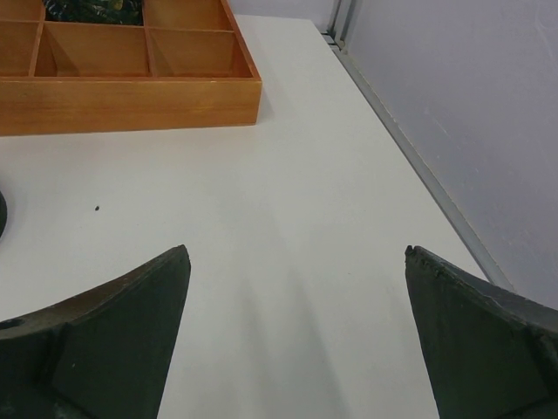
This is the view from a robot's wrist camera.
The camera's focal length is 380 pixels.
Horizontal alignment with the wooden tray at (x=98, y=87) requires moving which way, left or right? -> Left.
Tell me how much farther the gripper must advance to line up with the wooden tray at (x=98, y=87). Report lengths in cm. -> 17.2 cm.
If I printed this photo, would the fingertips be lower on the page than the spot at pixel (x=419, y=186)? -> Yes.
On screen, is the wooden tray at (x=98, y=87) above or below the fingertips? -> Above.
